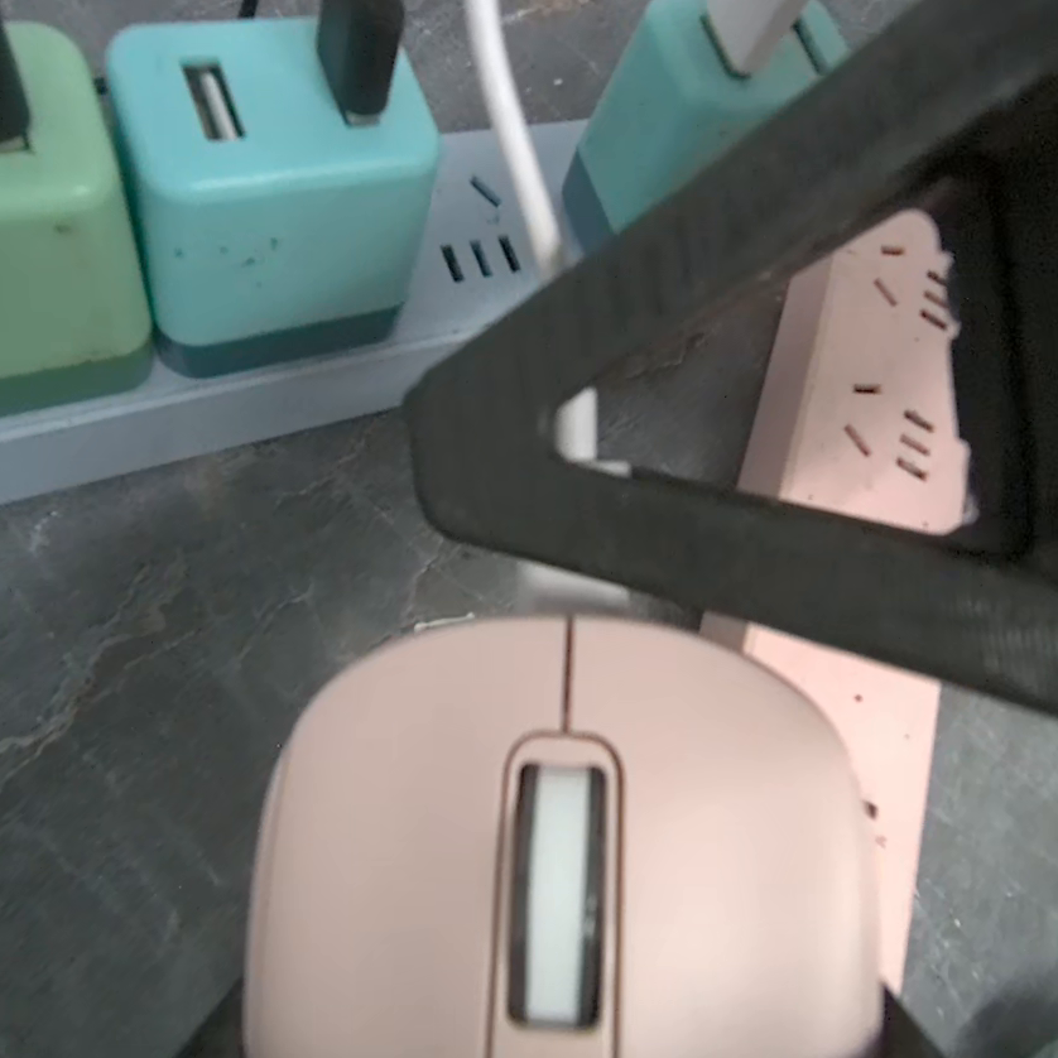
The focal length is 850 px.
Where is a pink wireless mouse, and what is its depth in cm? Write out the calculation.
Location: (568, 996)
Edge pixels: (249, 941), (874, 941)
Size in pixels = 874 - 249 = 625 px
True size ~ 5.7 cm
Distance = focal length * true size / size in pixels = 850 * 5.7 / 625 = 7.8 cm
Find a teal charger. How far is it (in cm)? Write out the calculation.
Location: (282, 197)
Edge pixels: (132, 208), (440, 148)
Size in pixels = sqrt((440 - 132)**2 + (208 - 148)**2) = 314 px
True size ~ 4.0 cm
Distance = focal length * true size / size in pixels = 850 * 4.0 / 314 = 10.8 cm
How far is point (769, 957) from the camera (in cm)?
7.5
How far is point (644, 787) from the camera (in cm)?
7.9
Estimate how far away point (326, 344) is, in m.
0.148
